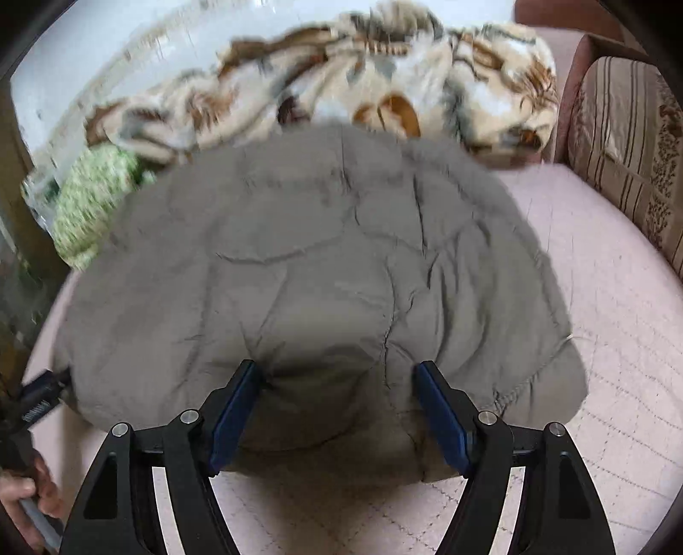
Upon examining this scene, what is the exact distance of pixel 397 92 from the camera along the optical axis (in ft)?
1.01

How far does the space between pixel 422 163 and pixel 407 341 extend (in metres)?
0.19

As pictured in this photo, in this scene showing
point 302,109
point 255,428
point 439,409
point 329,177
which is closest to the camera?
point 439,409

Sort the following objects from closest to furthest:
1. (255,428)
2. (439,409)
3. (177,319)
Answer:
(439,409), (255,428), (177,319)

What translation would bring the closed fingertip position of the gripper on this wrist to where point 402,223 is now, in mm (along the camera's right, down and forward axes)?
(40, -81, 29)

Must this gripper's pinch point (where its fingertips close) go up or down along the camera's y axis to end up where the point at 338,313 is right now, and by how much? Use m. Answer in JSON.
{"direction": "up", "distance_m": 0.028}

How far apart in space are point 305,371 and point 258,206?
4.80 inches

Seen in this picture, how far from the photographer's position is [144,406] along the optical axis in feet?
0.35

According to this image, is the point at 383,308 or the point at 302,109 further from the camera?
the point at 302,109

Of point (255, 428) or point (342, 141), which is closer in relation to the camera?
point (255, 428)

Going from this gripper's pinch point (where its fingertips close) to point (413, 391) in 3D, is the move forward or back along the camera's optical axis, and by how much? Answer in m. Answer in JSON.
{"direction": "back", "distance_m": 0.026}

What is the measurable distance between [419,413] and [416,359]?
2.3 centimetres

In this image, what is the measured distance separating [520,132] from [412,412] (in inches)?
17.30

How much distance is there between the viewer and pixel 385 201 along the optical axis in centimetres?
17.5

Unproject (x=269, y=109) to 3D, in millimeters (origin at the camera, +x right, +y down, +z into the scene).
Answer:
(-110, -302, 342)

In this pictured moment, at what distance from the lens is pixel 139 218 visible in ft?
0.71

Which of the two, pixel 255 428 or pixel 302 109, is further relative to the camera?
pixel 302 109

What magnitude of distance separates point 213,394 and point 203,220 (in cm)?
14.0

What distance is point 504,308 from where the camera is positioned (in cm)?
10.6

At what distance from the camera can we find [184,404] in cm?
10.6

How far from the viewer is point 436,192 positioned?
0.592ft

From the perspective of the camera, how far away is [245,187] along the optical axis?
200 millimetres

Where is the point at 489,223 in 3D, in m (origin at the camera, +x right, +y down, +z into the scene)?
(0.097, -0.045, 0.144)

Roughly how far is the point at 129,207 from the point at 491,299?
365 mm

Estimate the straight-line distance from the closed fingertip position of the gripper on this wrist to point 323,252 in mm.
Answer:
60

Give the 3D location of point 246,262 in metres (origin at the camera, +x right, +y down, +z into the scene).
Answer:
(-0.049, -0.017, 0.136)

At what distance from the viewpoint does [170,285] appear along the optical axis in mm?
138
